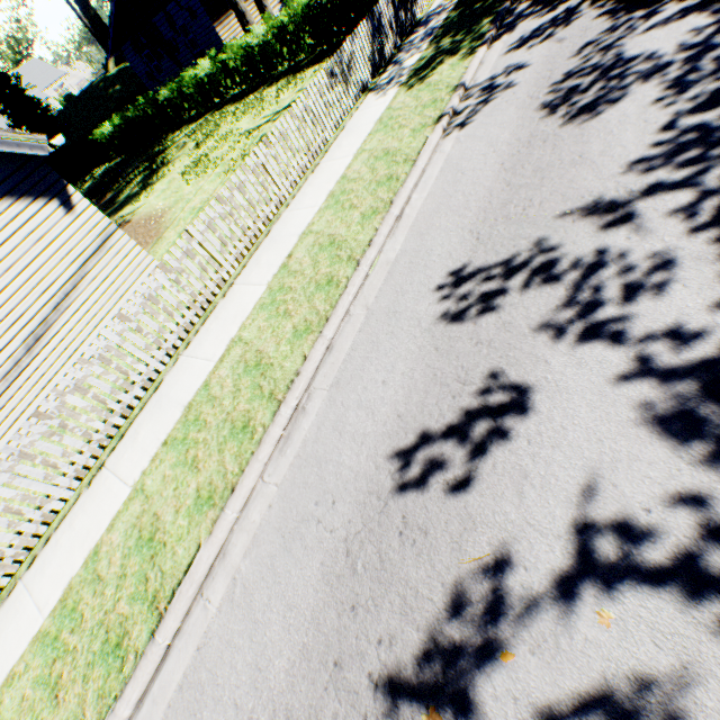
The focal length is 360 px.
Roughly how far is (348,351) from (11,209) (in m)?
7.54

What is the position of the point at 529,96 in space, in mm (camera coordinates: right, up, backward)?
(3116, 4855, -6625)

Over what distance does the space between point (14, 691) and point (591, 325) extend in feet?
25.5

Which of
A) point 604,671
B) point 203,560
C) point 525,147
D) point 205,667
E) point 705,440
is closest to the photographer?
point 604,671

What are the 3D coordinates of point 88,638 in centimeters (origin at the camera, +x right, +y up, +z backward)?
(-317, -325, -420)

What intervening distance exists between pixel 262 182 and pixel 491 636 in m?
8.81

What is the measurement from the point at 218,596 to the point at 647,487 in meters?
4.21

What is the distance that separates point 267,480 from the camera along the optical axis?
4.46 m

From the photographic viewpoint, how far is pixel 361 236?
20.7ft

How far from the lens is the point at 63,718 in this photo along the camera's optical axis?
379cm

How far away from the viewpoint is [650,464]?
2.85m

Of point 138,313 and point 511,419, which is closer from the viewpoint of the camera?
point 511,419

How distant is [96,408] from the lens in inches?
241

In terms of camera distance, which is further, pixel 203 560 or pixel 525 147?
pixel 525 147

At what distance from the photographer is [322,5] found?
1482cm

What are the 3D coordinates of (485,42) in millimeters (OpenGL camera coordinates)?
(2994, 7587, -8594)

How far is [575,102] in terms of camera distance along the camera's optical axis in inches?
232

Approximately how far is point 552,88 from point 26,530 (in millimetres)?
11427

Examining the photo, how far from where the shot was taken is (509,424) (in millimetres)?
3512

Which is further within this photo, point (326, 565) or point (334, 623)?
point (326, 565)

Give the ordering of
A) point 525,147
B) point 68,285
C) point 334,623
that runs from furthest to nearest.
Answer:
point 68,285, point 525,147, point 334,623

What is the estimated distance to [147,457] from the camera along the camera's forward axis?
220 inches

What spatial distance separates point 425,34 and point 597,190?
999cm
